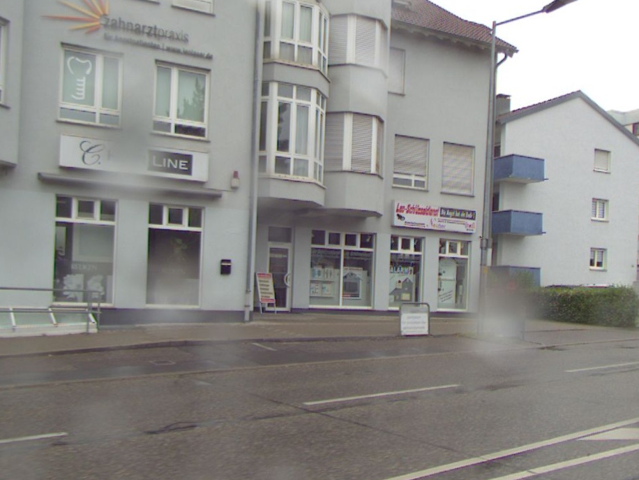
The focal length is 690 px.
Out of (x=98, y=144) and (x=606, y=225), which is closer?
(x=98, y=144)

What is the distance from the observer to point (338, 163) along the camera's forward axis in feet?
67.3

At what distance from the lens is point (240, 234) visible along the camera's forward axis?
17.3 metres

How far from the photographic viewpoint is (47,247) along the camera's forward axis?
15.1 m

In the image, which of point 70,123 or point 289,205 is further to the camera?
point 289,205

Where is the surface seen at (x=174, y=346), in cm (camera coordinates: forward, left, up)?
(1234, 266, -188)

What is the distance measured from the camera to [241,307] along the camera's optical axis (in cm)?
1724

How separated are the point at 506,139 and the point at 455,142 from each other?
12152 mm

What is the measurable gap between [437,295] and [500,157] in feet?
41.4

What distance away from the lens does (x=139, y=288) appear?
16.1 meters

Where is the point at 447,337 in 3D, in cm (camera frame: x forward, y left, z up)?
(1610, -298, -221)

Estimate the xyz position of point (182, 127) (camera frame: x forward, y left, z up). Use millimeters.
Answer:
(19674, 3927, 3056)

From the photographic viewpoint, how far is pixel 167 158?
16.4 m

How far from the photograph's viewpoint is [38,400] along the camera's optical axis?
14.9 meters

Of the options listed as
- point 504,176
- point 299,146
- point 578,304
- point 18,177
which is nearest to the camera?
point 18,177

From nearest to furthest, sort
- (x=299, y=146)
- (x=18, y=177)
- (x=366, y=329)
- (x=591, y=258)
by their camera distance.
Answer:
1. (x=18, y=177)
2. (x=366, y=329)
3. (x=299, y=146)
4. (x=591, y=258)

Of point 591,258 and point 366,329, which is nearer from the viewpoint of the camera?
point 366,329

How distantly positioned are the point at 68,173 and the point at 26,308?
3.03 meters

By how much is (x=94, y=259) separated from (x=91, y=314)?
1.67 m

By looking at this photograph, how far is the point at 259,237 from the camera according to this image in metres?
21.0

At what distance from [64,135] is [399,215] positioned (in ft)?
38.1

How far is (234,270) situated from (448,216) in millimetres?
9732

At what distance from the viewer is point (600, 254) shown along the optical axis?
39150mm
